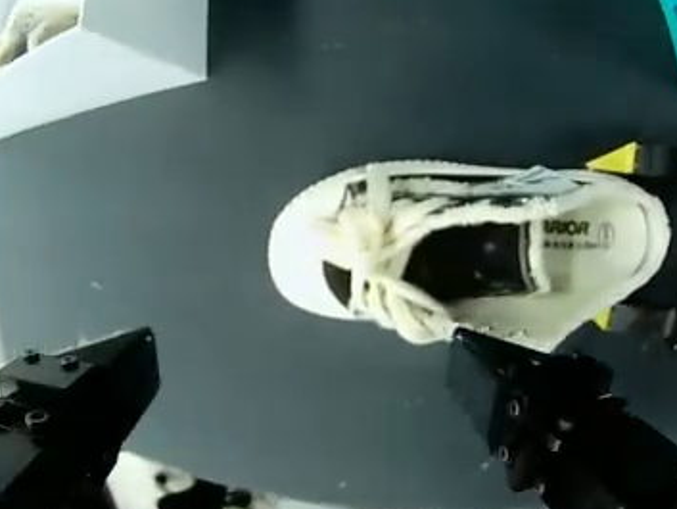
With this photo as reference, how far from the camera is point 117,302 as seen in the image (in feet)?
1.16

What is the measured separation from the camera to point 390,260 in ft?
0.67

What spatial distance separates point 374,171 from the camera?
0.22 m

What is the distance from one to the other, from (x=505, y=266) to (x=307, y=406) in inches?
7.93

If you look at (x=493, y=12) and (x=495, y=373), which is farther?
(x=493, y=12)

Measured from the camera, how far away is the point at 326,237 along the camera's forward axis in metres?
0.22

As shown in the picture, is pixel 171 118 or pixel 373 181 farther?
pixel 171 118

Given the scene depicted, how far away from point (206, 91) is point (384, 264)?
0.21 meters

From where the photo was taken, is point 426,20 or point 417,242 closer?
point 417,242

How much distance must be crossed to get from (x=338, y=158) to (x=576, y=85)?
0.18 m

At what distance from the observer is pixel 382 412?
0.30m

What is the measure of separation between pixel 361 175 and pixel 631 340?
0.812ft

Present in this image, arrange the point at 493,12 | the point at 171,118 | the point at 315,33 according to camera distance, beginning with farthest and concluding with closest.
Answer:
the point at 171,118 > the point at 315,33 > the point at 493,12

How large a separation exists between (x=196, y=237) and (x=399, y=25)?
0.23 meters

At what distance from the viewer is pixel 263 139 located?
0.965 ft

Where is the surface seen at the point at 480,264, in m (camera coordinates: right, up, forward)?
(0.074, -0.007, 0.205)

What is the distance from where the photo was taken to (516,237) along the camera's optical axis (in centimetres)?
19.2

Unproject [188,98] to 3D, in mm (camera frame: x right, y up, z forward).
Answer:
(-124, 127, 303)

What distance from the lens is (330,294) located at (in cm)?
24.1

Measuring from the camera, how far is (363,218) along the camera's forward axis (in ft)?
0.67

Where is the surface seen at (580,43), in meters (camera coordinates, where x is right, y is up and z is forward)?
(0.183, 0.144, 0.229)

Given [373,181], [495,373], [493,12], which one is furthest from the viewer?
[493,12]

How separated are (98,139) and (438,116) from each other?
0.31m
